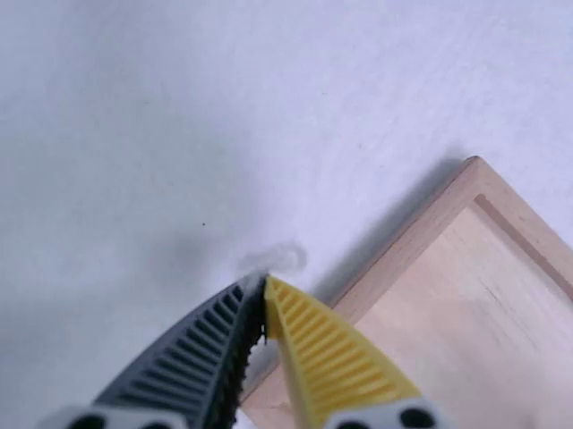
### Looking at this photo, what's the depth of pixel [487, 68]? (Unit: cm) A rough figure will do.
~15 cm

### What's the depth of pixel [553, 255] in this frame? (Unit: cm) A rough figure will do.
~15 cm

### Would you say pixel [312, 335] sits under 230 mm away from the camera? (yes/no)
yes

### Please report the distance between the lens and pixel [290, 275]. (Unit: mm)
~145 mm

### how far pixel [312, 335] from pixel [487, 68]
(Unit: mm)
~121 mm

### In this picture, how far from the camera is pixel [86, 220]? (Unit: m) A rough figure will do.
~0.14 m

